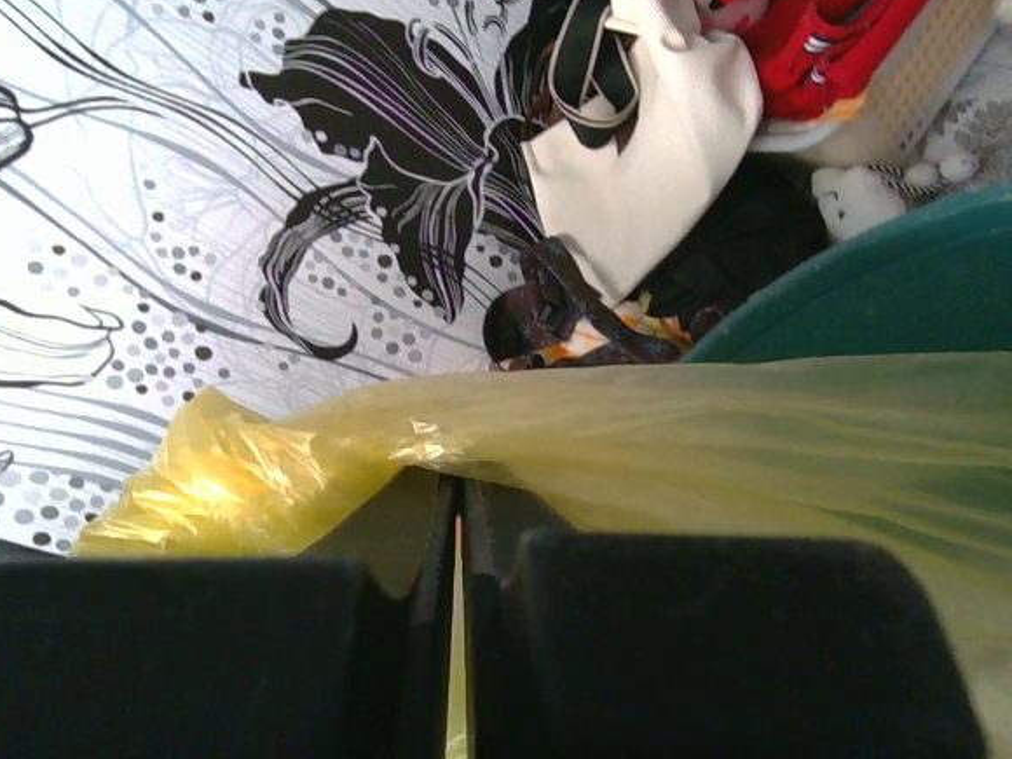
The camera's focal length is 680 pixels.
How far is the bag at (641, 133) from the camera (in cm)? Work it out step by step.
Real size ≈ 24.1 cm
Endpoints: (575, 260), (699, 24)
Size in pixels = √((699 − 575)² + (260 − 24)²) = 267 px
Distance = focal length × real size / size in pixels = 680 × 24.1 / 267 = 61.4 cm
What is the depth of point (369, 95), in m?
0.693
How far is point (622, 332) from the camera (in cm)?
62.8
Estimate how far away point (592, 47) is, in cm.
61.9
